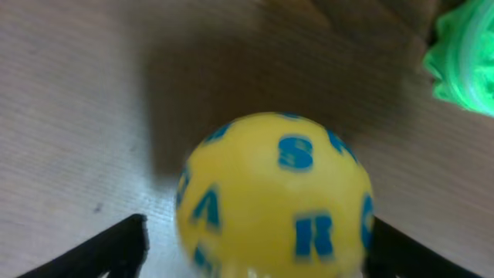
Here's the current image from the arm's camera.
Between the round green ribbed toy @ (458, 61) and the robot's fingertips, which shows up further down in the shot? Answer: the robot's fingertips
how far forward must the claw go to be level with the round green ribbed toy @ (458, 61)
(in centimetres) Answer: 2.7
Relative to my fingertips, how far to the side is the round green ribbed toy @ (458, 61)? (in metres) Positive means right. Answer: +0.081
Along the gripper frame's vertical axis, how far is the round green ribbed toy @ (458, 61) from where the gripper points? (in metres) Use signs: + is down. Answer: -0.057
